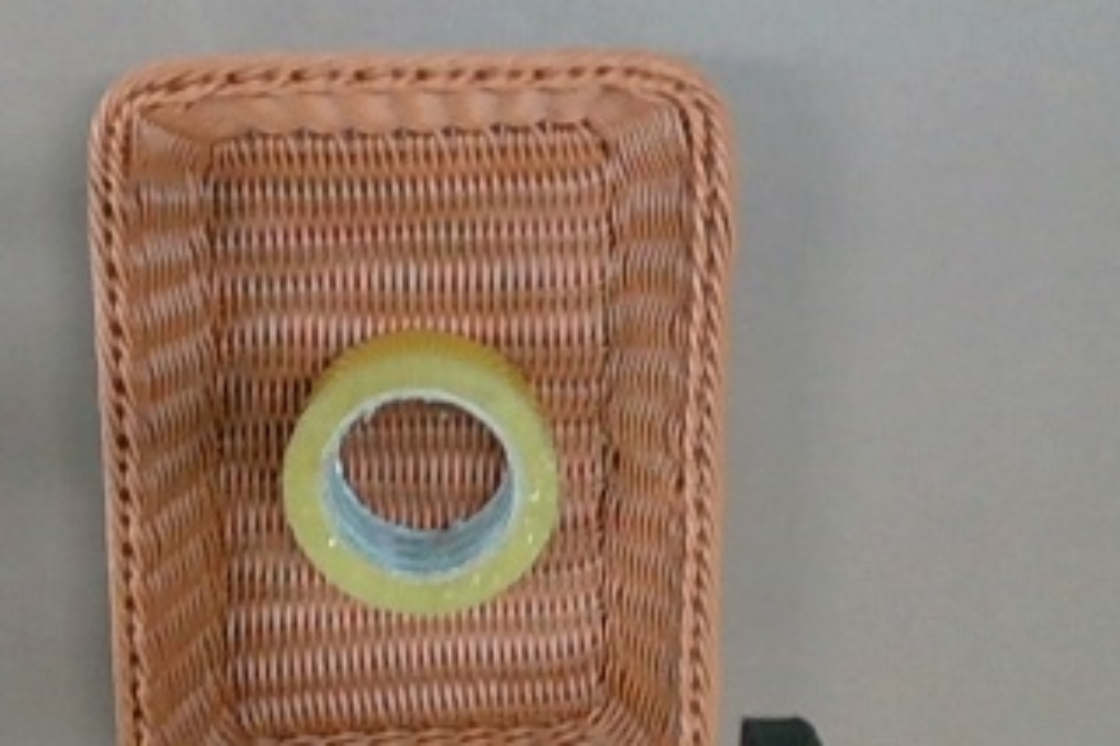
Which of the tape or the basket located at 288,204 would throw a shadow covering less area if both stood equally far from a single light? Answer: The tape.
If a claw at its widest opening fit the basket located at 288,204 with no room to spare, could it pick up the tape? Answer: Yes.
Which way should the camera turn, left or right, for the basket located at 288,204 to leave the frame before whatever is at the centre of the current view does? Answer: Right.
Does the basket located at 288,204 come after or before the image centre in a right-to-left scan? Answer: After.
